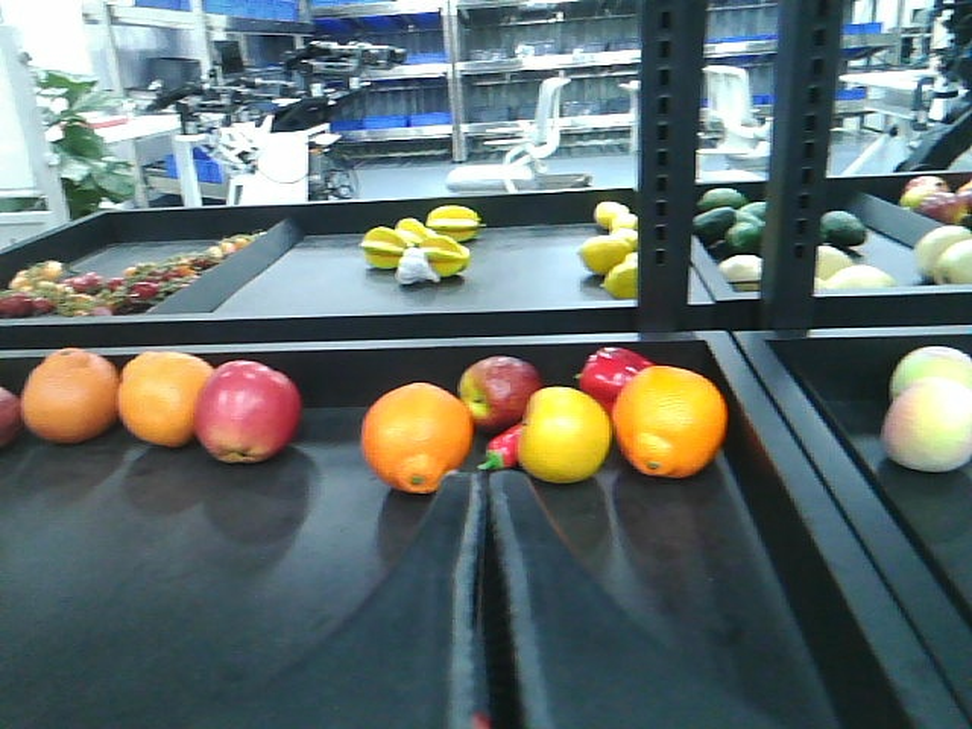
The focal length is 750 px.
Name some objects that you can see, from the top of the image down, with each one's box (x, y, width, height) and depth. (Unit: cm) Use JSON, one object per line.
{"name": "green avocado", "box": [697, 187, 52, 26], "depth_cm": 142.7}
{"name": "red apple", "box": [916, 191, 53, 34], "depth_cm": 124.8}
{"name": "green avocado", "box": [693, 207, 44, 41], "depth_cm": 126.2}
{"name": "green avocado", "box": [820, 210, 47, 39], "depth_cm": 122.8}
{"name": "green avocado", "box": [724, 220, 40, 35], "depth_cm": 120.9}
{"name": "yellow lemon", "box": [579, 235, 53, 40], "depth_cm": 117.6}
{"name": "red chili pepper", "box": [579, 346, 74, 66], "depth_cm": 71.9}
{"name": "orange fruit", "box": [21, 348, 97, 95], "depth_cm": 75.0}
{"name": "orange fruit", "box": [118, 351, 95, 97], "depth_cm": 72.8}
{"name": "red apple", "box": [459, 355, 83, 76], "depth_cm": 71.1}
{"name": "red apple", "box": [194, 360, 108, 103], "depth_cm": 68.4}
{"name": "orange fruit", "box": [611, 364, 116, 114], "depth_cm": 61.3}
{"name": "orange fruit", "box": [361, 381, 113, 113], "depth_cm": 62.0}
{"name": "yellow lemon", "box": [518, 386, 94, 97], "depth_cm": 61.3}
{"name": "red chili pepper", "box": [478, 422, 46, 49], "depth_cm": 66.5}

